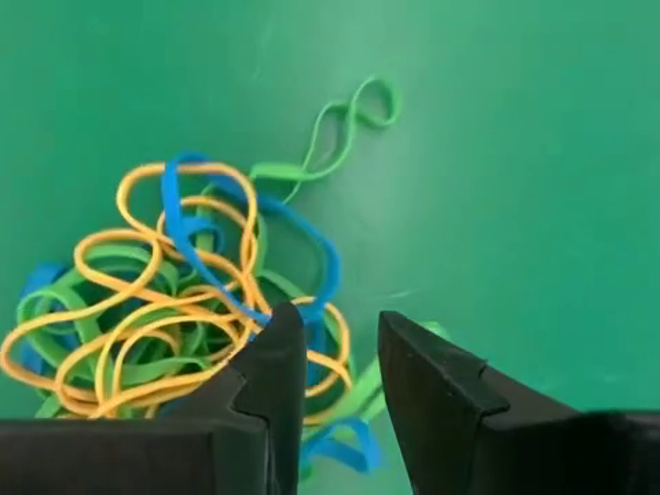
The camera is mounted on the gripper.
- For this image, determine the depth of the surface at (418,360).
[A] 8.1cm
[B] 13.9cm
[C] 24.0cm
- [A]
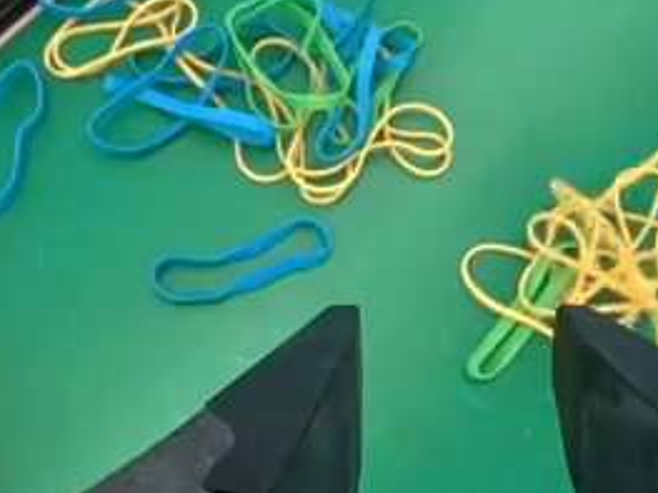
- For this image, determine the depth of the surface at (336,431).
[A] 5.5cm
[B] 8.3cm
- [B]
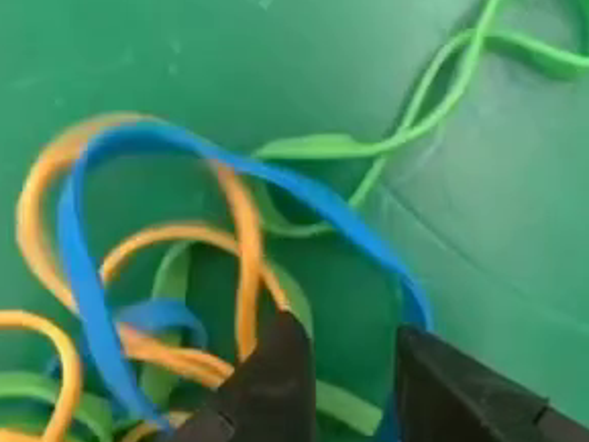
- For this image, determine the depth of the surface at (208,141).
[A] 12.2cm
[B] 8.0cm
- [A]
